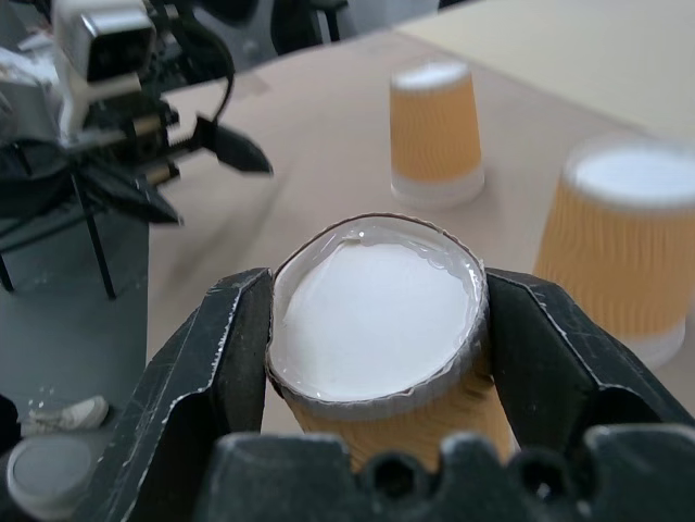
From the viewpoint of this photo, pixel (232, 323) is 7 cm away.
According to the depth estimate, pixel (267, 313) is 10 cm from the camera.
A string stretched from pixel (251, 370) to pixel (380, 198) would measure 28 cm.
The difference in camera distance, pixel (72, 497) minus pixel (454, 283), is 26 cm.
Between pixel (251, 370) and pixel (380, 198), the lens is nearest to pixel (251, 370).
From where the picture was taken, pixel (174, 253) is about 34 cm away.
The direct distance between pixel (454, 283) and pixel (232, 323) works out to 5 cm.
